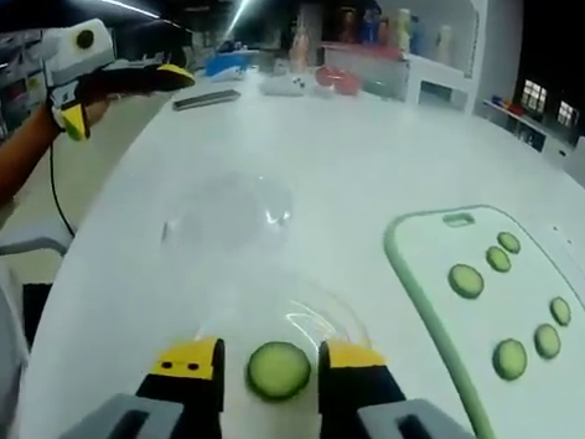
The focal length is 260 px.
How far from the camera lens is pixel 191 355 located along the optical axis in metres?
0.084

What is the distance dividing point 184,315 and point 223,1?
6.807 metres

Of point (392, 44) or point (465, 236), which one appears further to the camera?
point (392, 44)

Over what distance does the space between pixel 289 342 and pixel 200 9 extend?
690.5 centimetres

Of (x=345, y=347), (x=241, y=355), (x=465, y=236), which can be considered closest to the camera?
(x=345, y=347)

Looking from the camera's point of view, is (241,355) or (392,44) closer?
(241,355)

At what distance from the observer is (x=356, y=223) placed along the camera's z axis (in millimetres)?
226

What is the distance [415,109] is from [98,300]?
2.716 feet

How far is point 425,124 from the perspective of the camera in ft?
1.765

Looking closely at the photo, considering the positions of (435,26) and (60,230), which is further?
(435,26)

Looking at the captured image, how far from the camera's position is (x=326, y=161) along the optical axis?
32.0cm

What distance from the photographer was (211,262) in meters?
0.180

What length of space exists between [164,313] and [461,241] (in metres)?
0.247

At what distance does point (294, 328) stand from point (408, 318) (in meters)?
0.075

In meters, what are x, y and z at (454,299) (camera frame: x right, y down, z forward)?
(0.116, 0.057, 0.154)

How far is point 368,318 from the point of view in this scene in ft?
0.497

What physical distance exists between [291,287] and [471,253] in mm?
162

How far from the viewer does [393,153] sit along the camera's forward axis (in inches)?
14.29

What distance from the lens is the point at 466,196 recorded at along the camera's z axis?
0.279 meters

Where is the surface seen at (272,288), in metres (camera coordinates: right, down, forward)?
(-0.013, 0.045, 0.167)

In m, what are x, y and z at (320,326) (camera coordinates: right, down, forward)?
(0.017, 0.064, 0.146)

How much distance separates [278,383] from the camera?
0.110 meters

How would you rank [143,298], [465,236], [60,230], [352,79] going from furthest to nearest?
[352,79] → [60,230] → [465,236] → [143,298]
